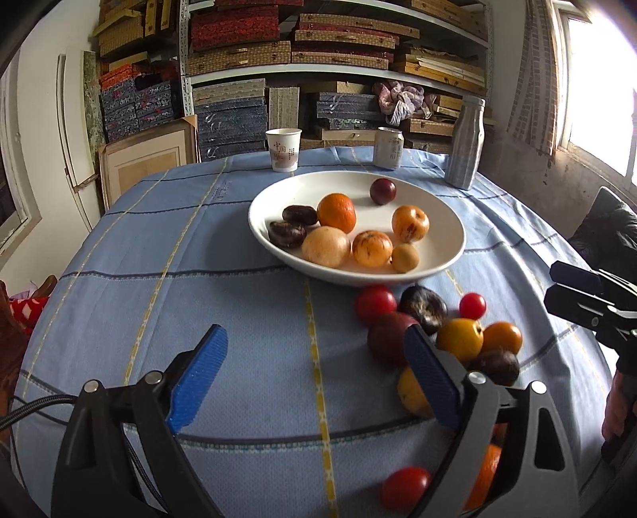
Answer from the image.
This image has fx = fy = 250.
<question>Roughly how far is the spot at 502,174 from the spot at 354,307 in the actual scene?</question>
<answer>Approx. 1.750 metres</answer>
<question>Please compare the spot at 482,283 and the spot at 204,459 and say which is nearer to the camera.</question>
<answer>The spot at 204,459</answer>
<question>Between the spot at 502,174 and the spot at 354,307, what's closest to the camera?</question>
<answer>The spot at 354,307</answer>
<question>Straight-line distance, the spot at 204,459 to the spot at 235,356?</question>
<answer>Approx. 0.084 metres</answer>
